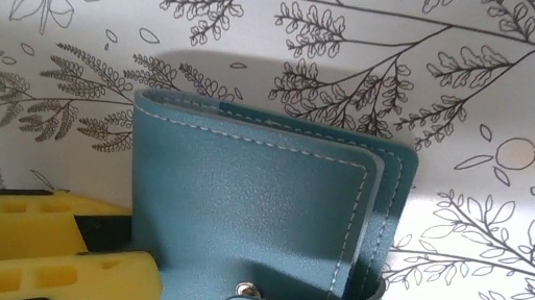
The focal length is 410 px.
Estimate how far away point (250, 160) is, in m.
0.106
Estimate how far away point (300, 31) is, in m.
0.109
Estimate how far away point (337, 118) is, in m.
0.115
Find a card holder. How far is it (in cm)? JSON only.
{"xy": [277, 203], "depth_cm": 10.8}
